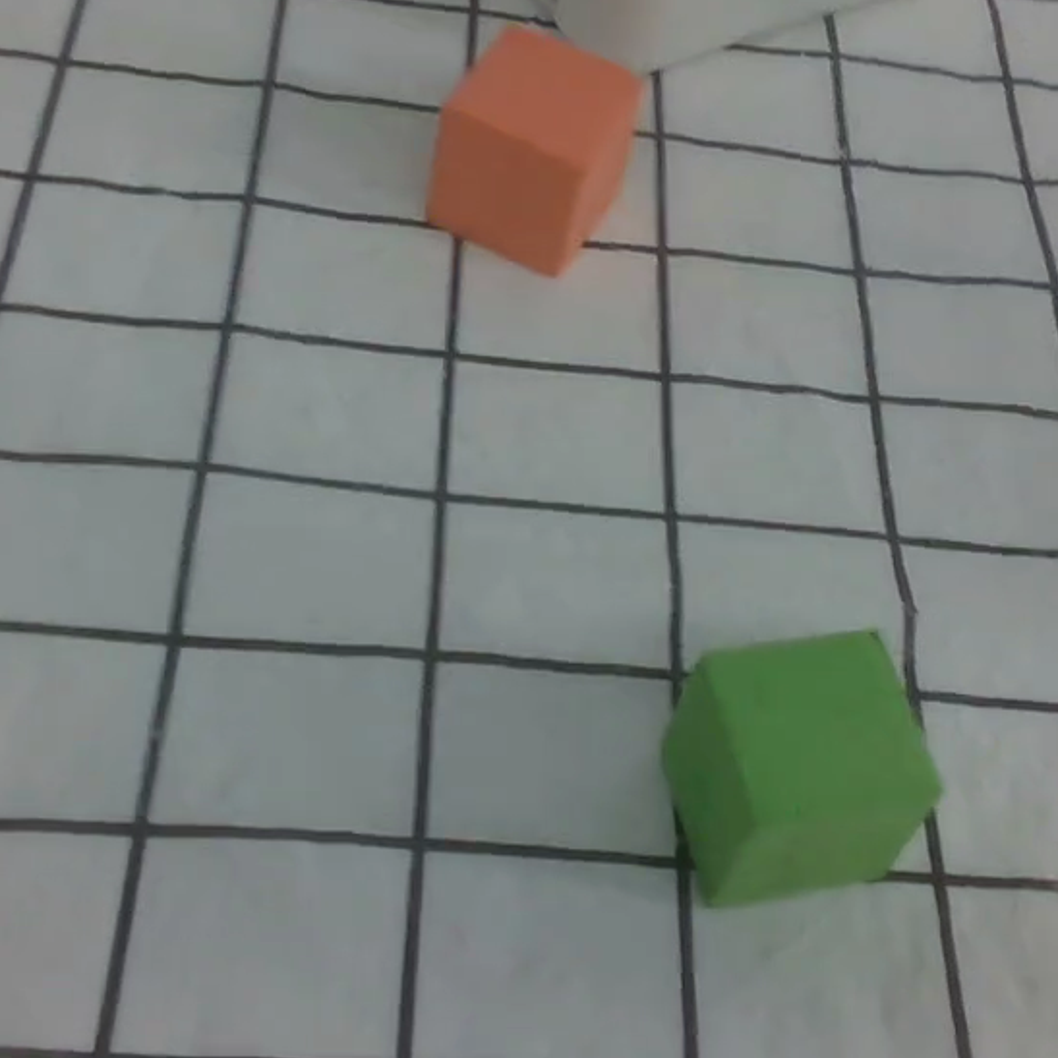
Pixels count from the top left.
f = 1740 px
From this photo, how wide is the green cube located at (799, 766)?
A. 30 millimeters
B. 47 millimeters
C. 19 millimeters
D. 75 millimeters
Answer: B
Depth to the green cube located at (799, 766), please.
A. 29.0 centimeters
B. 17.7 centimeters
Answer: A
